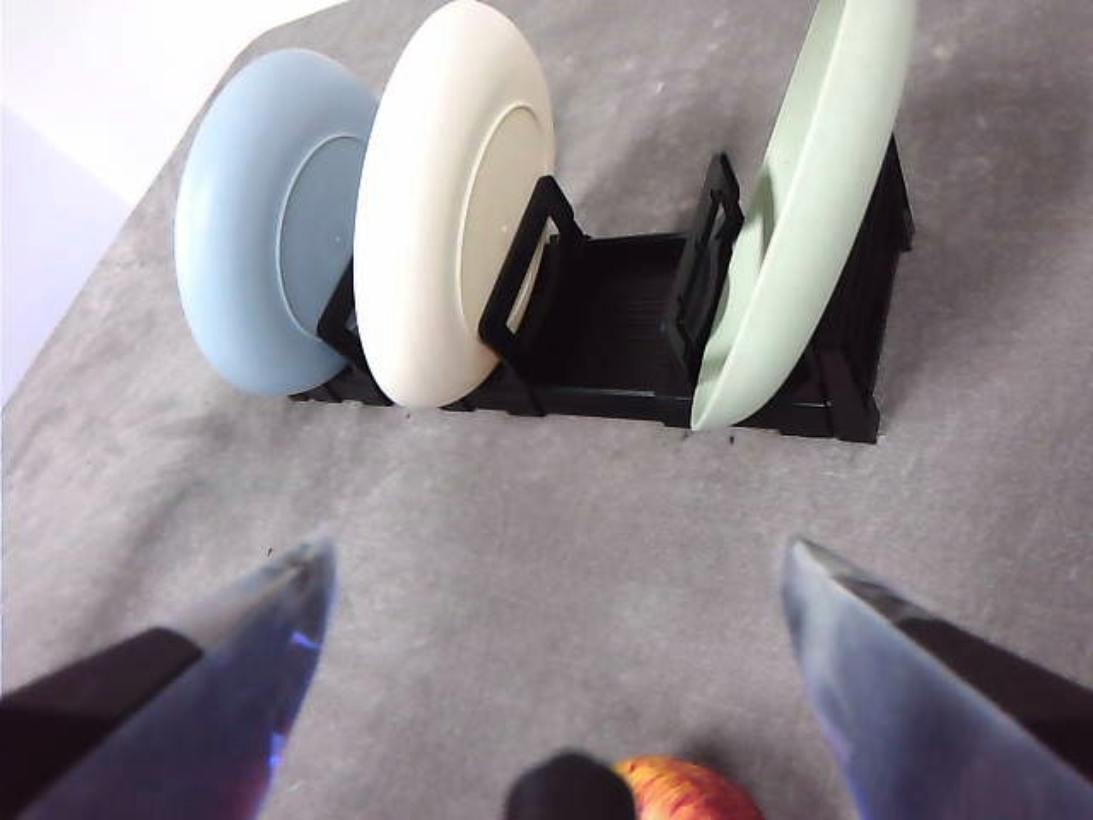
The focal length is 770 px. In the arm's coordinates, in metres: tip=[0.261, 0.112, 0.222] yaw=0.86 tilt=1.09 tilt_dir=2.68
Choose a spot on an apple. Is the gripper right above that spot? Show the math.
Apple: at (690, 790)
Going straight down, the gripper lands at: (801, 800)
Offset right in the image ≈ -0.025 m
Offset up in the image ≈ -0.005 m
Image right, in the arm's axes = (cos(yaw), sin(yaw)) = (cos(0.86), sin(0.86)) = (0.652, 0.758)
Image up, in the arm's axes = (-sin(yaw), cos(yaw)) = (-0.758, 0.652)
Move = offset right × image right + offset up × image up = -0.025 × (0.652, 0.758) + (-0.005) × (-0.758, 0.652) = (-0.013, -0.022) m
Goal = tip + move = (0.261, 0.112) + (-0.013, -0.022) = (0.248, 0.090) m
Distance to move = √((-0.013)² + (-0.022)²) = 0.026 m
Lined up (within 0.02 m)? 0.026 ≥ 0.02, so no
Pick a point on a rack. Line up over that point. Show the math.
Rack: at (615, 325)
Going straight down, the gripper lands at: (801, 800)
Offset right in the image ≈ -0.055 m
Offset up in the image ≈ 0.246 m
Image right, in the arm's axes = (cos(yaw), sin(yaw)) = (cos(0.86), sin(0.86)) = (0.652, 0.758)
Image up, in the arm's axes = (-sin(yaw), cos(yaw)) = (-0.758, 0.652)
Move = offset right × image right + offset up × image up = -0.055 × (0.652, 0.758) + 0.246 × (-0.758, 0.652) = (-0.222, 0.119) m
Goal = tip + move = (0.261, 0.112) + (-0.222, 0.119) = (0.039, 0.231) m
Distance to move = √((-0.222)² + 0.119²) = 0.252 m
Already lined up (within 0.02 m)? 0.252 ≥ 0.02, so no
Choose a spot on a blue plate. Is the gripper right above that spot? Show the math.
Blue plate: at (257, 222)
Going straight down, the gripper lands at: (801, 800)
Offset right in the image ≈ -0.196 m
Offset up in the image ≈ 0.254 m
Image right, in the arm's axes = (cos(yaw), sin(yaw)) = (cos(0.86), sin(0.86)) = (0.652, 0.758)
Image up, in the arm's axes = (-sin(yaw), cos(yaw)) = (-0.758, 0.652)
Move = offset right × image right + offset up × image up = -0.196 × (0.652, 0.758) + 0.254 × (-0.758, 0.652) = (-0.320, 0.017) m
Goal = tip + move = (0.261, 0.112) + (-0.320, 0.017) = (-0.059, 0.129) m
Distance to move = √((-0.320)² + 0.017²) = 0.320 m
Lined up (within 0.02 m)? 0.320 ≥ 0.02, so no
